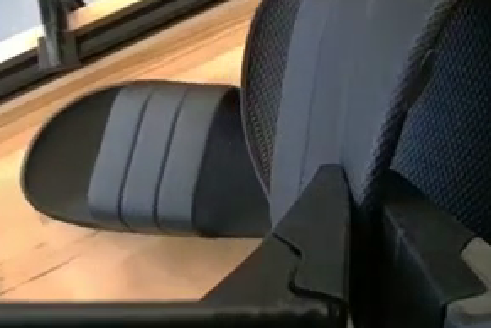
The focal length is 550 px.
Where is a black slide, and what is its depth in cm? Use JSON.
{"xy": [137, 164], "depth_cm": 32.4}
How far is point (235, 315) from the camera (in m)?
0.035
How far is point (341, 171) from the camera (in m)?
0.101
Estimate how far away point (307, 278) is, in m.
0.063
